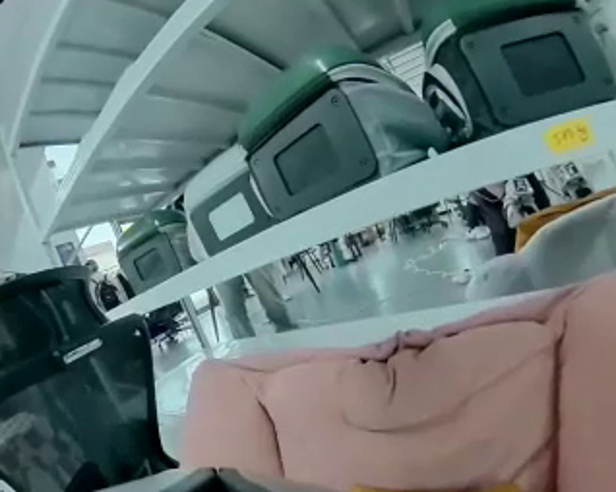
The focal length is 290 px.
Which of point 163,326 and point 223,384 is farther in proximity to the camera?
point 163,326

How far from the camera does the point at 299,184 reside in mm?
544

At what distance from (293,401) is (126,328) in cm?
43.3

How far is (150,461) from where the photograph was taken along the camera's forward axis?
51.3 centimetres

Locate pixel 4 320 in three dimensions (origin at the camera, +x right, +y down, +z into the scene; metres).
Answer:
(-0.481, 0.089, 0.300)

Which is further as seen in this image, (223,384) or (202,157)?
(202,157)

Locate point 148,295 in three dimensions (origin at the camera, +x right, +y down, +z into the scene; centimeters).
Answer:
(-37.4, 10.4, 61.7)

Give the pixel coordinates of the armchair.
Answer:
[607,403]

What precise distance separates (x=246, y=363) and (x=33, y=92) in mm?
1111

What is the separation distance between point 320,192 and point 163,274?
605 mm

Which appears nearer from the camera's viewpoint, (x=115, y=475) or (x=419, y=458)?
(x=419, y=458)

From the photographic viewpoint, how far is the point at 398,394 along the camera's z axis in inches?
12.18

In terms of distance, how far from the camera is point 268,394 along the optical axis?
382 millimetres

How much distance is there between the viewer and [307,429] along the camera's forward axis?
0.34 m

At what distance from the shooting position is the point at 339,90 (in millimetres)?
443

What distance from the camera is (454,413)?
279mm

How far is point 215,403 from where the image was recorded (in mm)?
376

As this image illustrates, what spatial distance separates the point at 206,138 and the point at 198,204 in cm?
33.4
